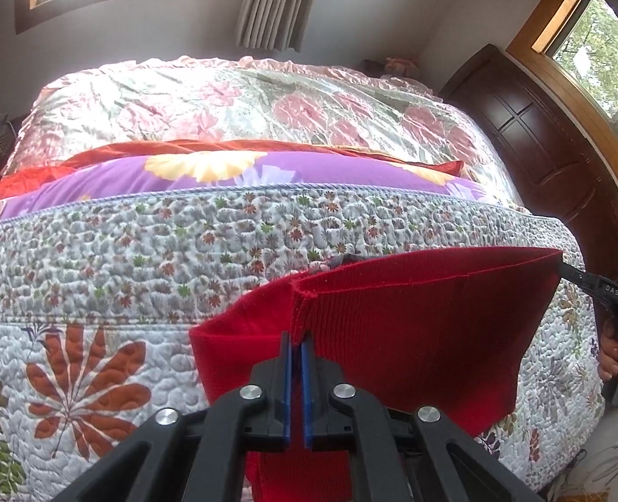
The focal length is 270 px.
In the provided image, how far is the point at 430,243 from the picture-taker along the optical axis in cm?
37.0

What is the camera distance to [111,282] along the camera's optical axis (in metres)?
0.23

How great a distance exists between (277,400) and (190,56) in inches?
68.69

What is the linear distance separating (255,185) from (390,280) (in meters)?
0.23

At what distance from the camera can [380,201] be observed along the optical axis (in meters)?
0.36

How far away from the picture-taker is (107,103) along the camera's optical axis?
0.62 metres

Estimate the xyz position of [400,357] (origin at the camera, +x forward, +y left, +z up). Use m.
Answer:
(0.138, -0.052, -0.059)

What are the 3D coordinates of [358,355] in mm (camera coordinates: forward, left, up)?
(126, -25, -52)

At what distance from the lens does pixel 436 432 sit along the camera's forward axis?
0.05 meters

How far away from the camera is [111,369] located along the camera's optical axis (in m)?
0.20

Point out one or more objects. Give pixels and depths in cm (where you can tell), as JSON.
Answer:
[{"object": "quilted bed", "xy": [118, 268], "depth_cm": 24.2}, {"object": "dark wooden wardrobe", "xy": [530, 134]}, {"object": "purple flowered sheet", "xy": [216, 174], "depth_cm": 32.8}, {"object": "shiny pink-flowered cover", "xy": [251, 99], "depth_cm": 81.3}, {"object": "small red knit sweater", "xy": [420, 325], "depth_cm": 14.0}]

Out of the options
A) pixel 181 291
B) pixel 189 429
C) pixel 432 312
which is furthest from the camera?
pixel 181 291

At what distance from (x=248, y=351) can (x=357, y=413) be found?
0.659 feet

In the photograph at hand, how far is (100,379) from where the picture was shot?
19.4cm

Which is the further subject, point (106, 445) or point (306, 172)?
point (306, 172)

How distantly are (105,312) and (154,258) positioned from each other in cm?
8.4

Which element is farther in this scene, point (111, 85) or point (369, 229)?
point (111, 85)

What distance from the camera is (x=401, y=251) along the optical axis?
1.151ft
